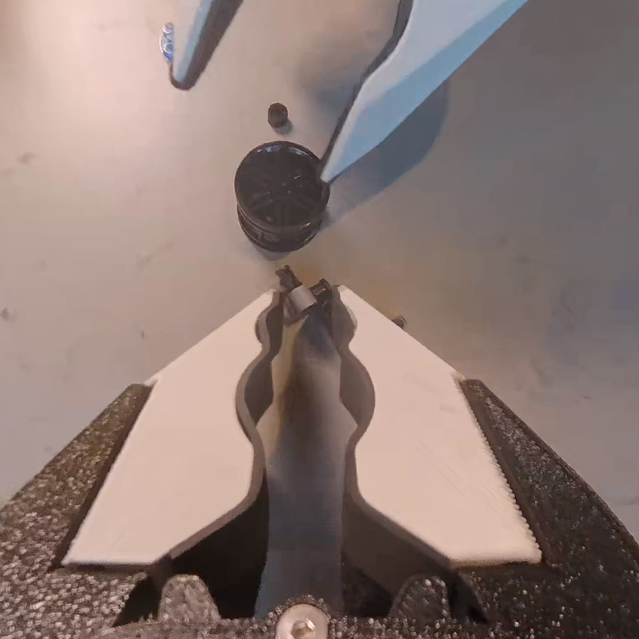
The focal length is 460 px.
camera depth of the wheel at (281, 195) = 5.8 inches.
camera depth of the grey table at (6, 210) = 6.1 inches.
camera depth of point (635, 240) = 7.2 inches.
